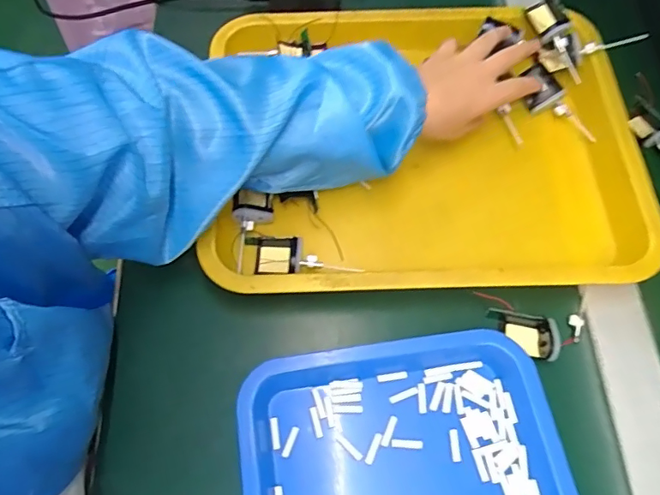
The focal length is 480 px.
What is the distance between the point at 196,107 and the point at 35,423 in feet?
0.718

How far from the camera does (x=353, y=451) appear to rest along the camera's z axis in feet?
1.173

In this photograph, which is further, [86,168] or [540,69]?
[540,69]

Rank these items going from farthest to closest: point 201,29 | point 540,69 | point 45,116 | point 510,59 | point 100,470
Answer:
point 201,29
point 540,69
point 510,59
point 100,470
point 45,116

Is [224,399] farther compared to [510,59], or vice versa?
[510,59]

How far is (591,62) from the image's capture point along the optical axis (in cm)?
49.2

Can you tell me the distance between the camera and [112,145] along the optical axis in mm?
252

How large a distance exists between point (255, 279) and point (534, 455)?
24.6cm

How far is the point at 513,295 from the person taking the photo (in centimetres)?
41.7

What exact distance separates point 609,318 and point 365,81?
0.918 feet

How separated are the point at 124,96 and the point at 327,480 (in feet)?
0.972

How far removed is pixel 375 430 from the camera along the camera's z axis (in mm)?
363

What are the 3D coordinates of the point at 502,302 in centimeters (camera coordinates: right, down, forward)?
(14.2, 4.6, 40.5)

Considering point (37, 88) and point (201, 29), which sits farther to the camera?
point (201, 29)

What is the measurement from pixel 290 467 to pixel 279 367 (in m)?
0.073

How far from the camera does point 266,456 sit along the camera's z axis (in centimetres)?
35.2

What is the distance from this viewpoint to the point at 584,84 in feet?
1.627

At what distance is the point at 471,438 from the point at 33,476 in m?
0.290

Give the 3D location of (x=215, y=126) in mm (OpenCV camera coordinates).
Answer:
(-81, -85, 336)

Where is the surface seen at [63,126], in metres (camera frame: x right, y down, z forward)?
(-0.134, -0.061, 0.236)

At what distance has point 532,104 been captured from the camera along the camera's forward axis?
0.490m

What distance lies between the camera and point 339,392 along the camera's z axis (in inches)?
14.72

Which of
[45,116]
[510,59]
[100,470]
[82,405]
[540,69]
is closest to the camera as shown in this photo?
[45,116]
